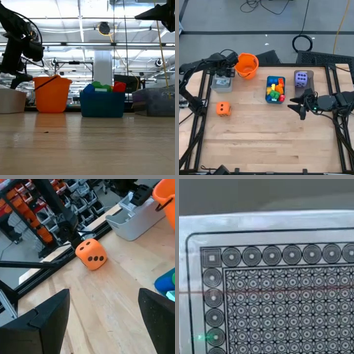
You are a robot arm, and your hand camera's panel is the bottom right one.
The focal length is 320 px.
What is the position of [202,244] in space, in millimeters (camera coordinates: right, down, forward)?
(-18, -6, 87)

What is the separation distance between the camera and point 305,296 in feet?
0.296

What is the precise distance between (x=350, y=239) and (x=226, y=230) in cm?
3.4

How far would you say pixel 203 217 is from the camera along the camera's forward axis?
0.284ft

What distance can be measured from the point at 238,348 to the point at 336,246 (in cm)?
4.0

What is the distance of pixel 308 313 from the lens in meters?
0.091

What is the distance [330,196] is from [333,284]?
4.02 inches

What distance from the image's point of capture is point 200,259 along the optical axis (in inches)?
3.45

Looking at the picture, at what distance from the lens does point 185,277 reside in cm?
8.7

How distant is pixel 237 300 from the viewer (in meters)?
0.089

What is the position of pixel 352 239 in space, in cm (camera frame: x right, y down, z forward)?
(2.4, -0.7, 9.0)

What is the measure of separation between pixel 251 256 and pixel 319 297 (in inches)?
0.88

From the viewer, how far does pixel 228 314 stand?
0.089 m

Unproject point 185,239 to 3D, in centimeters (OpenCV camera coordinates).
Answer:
(-2.2, -0.7, 8.7)

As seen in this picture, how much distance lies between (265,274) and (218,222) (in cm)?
1.9

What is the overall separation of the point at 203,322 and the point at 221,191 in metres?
0.081

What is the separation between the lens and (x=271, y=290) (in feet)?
0.294

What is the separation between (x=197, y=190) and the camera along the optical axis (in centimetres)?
14.6
